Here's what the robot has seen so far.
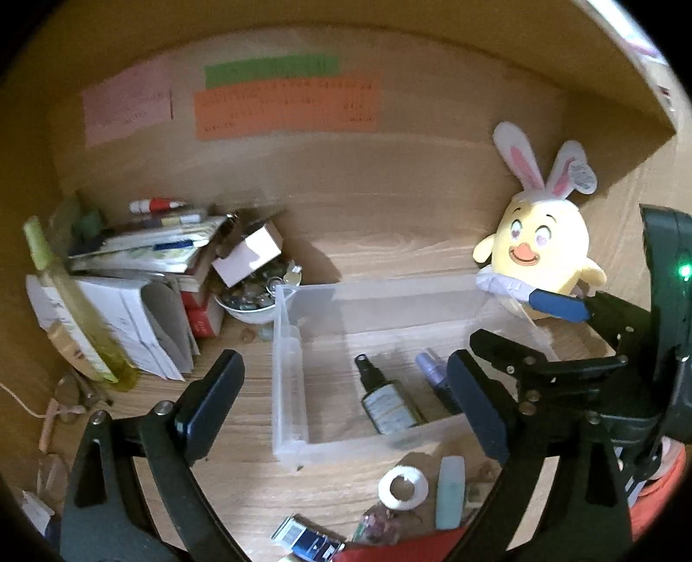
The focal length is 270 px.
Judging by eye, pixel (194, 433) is 6.3 cm from the camera.
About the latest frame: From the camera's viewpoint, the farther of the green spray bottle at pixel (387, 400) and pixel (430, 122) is pixel (430, 122).
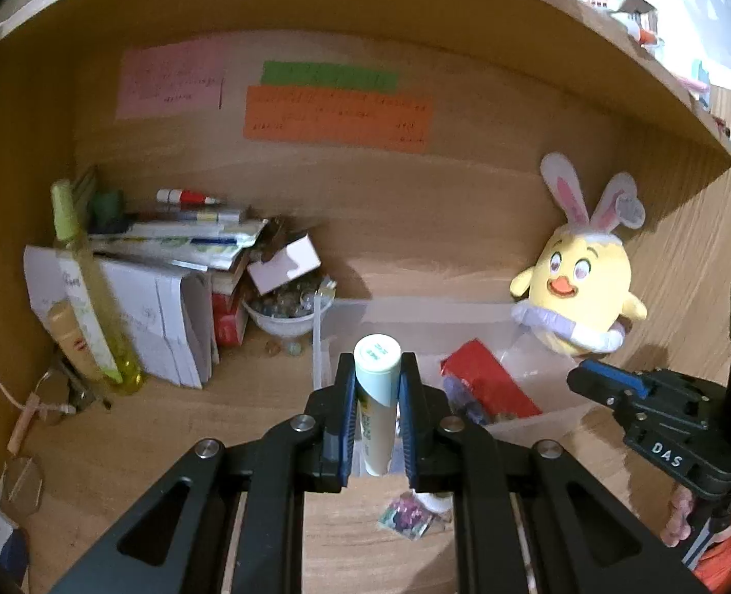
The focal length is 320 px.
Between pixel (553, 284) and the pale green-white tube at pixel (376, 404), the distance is 34.6 cm.
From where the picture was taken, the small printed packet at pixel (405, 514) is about 19.5 cm away.
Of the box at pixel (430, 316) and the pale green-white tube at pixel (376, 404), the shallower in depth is the pale green-white tube.
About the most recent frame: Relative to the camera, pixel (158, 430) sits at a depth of 23.3 cm.
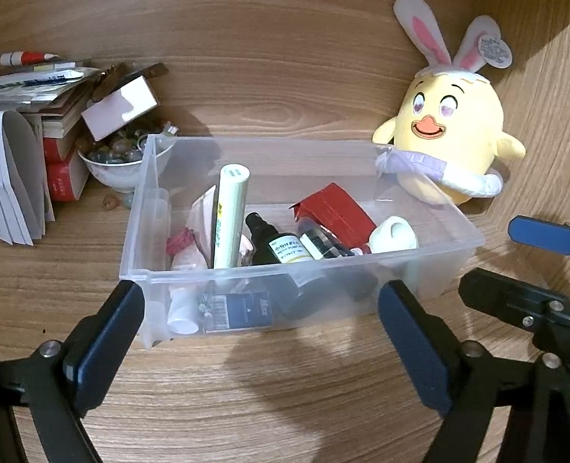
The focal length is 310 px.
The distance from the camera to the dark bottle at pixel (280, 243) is 22.4 cm.
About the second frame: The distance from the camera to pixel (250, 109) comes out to 28.3 cm.
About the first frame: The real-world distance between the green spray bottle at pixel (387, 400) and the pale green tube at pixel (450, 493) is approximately 10.5 cm.
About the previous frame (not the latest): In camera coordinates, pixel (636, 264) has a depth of 32.8 cm.
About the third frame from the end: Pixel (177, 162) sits 24.8 cm from the camera.
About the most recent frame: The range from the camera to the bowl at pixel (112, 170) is 25.5 cm.
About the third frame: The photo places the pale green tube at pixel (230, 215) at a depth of 17.4 cm.
